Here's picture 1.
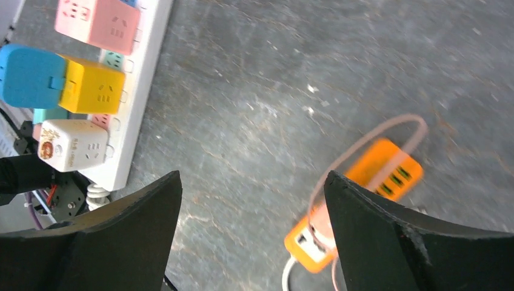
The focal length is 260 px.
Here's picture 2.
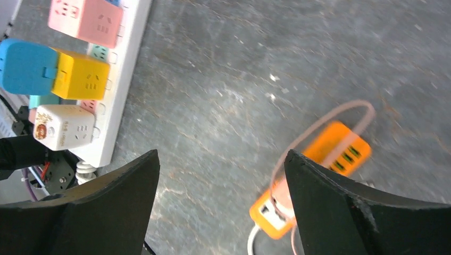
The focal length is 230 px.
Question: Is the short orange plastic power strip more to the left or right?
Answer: Right

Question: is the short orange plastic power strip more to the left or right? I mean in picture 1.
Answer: Right

